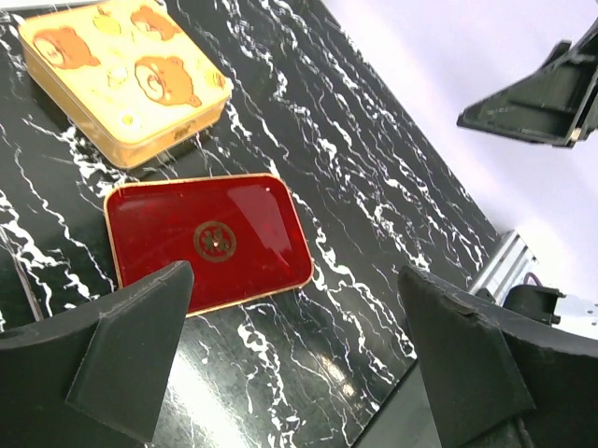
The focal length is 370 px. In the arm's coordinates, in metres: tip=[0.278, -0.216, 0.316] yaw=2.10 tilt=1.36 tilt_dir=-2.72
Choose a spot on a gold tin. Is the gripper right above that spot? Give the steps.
Gold tin: at (115, 61)
Going straight down, the gripper lands at: (170, 356)
Error right in the image ≈ -0.127 m
Error up in the image ≈ 0.320 m
Image right, in the arm's axes = (cos(yaw), sin(yaw)) = (cos(2.10), sin(2.10)) = (-0.505, 0.863)
Image up, in the arm's axes = (-sin(yaw), cos(yaw)) = (-0.863, -0.505)
Move = error right × image right + error up × image up = -0.127 × (-0.505, 0.863) + 0.320 × (-0.863, -0.505) = (-0.212, -0.271) m
Target = tip + move = (0.278, -0.216) + (-0.212, -0.271) = (0.066, -0.487) m
Distance to move = √((-0.212)² + (-0.271)²) = 0.344 m
Lined up (within 0.02 m)? 0.344 ≥ 0.02, so no
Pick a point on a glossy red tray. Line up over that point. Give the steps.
Glossy red tray: at (231, 224)
Going straight down, the gripper lands at: (170, 356)
Error right in the image ≈ 0.050 m
Error up in the image ≈ 0.171 m
Image right, in the arm's axes = (cos(yaw), sin(yaw)) = (cos(2.10), sin(2.10)) = (-0.505, 0.863)
Image up, in the arm's axes = (-sin(yaw), cos(yaw)) = (-0.863, -0.505)
Move = error right × image right + error up × image up = 0.050 × (-0.505, 0.863) + 0.171 × (-0.863, -0.505) = (-0.173, -0.043) m
Target = tip + move = (0.278, -0.216) + (-0.173, -0.043) = (0.105, -0.259) m
Distance to move = √((-0.173)² + (-0.043)²) = 0.178 m
Lined up before the move (within 0.02 m)? 0.178 ≥ 0.02, so no
